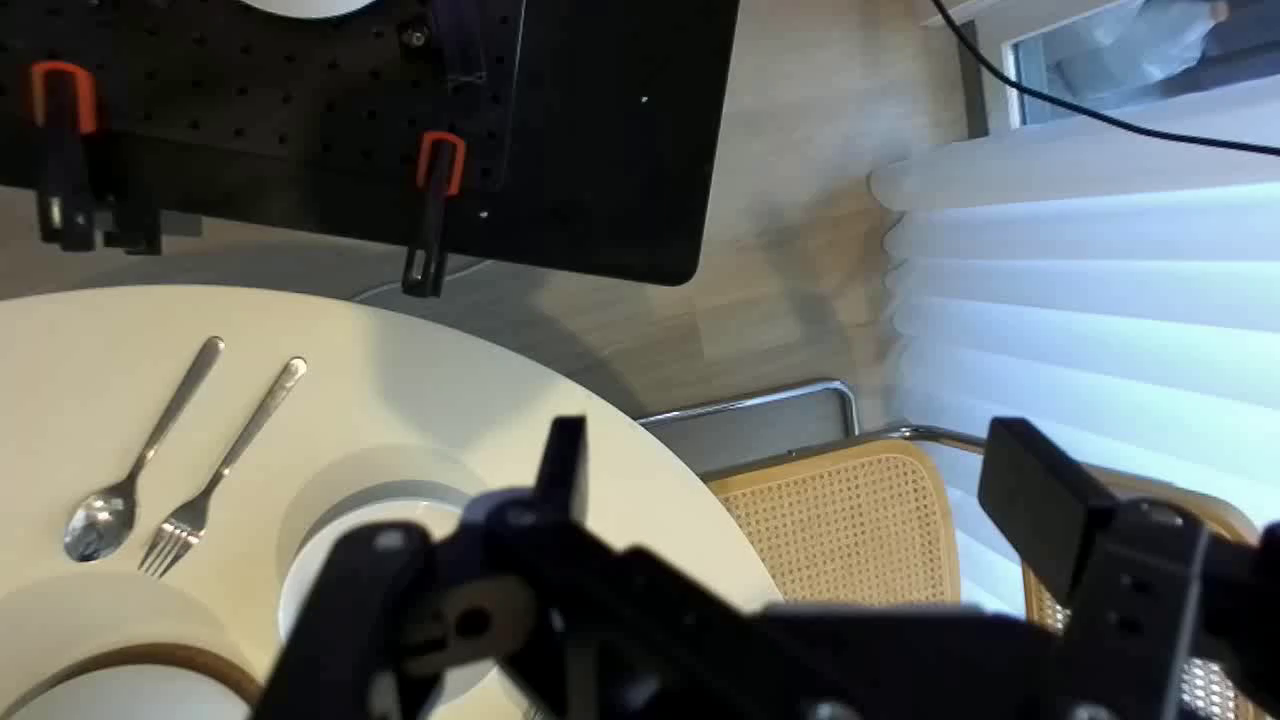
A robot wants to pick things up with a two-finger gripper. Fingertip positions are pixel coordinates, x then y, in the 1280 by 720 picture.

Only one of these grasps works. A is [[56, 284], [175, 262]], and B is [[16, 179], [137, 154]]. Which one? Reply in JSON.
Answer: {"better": "B", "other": "misses"}

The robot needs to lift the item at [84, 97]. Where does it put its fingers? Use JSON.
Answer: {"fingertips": [[20, 179], [133, 149]]}

